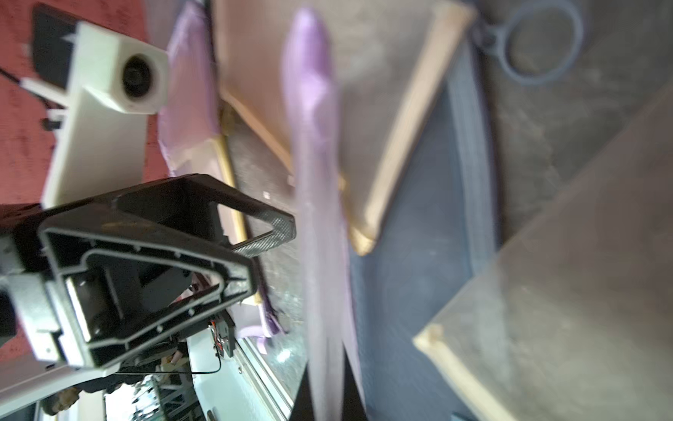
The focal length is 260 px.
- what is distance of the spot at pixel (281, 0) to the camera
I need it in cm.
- 17.6 cm
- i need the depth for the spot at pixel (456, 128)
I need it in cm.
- 11.4 cm
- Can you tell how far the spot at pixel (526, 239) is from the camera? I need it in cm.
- 10.4 cm
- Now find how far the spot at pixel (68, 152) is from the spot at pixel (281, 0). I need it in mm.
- 156 mm
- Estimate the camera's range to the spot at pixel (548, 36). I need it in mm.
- 89 mm
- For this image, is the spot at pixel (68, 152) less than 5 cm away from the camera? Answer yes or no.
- No
